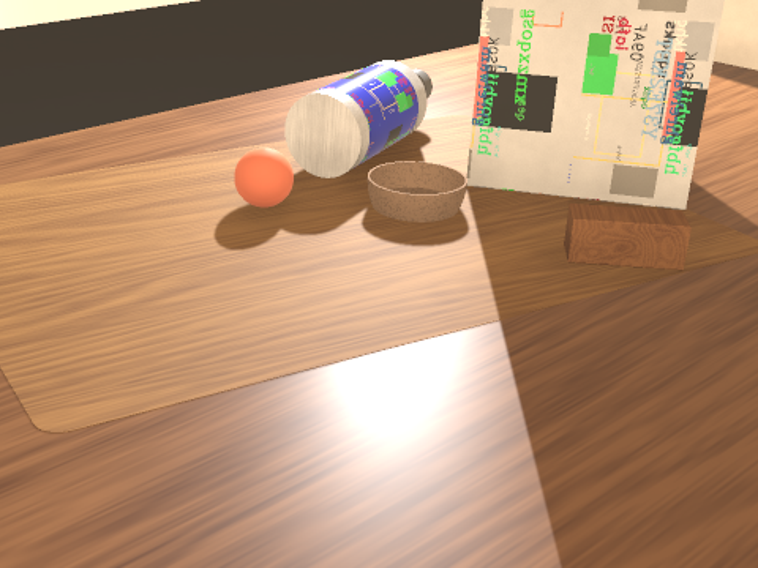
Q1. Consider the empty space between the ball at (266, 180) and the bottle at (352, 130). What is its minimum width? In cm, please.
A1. 5.4

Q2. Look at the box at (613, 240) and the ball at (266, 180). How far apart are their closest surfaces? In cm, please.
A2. 19.2

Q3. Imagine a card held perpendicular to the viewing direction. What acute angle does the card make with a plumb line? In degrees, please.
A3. 25

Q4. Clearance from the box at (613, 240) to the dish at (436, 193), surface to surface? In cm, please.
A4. 8.0

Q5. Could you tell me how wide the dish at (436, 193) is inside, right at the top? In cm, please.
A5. 6.8

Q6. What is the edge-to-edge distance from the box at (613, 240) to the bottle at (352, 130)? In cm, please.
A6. 17.1

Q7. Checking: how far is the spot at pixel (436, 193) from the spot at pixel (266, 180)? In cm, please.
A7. 13.6

